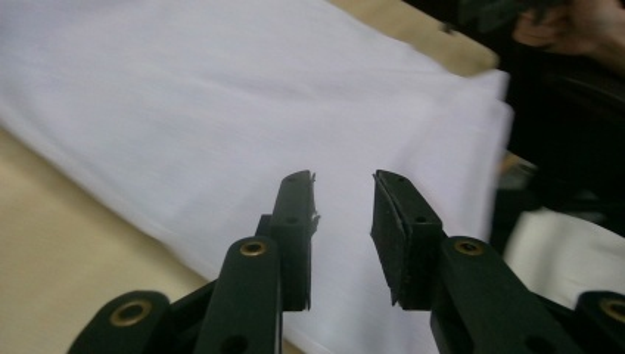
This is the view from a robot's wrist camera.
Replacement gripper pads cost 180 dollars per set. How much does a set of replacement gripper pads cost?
A set of replacement gripper pads costs 180 dollars.

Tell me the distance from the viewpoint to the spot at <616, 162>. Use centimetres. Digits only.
41.9

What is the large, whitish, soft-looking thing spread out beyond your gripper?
A cloth.

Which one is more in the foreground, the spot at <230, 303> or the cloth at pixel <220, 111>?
spot at <230, 303>

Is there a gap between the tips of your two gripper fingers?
Yes, there is.

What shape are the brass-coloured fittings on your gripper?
Round, like rings.

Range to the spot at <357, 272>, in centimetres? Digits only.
18.3

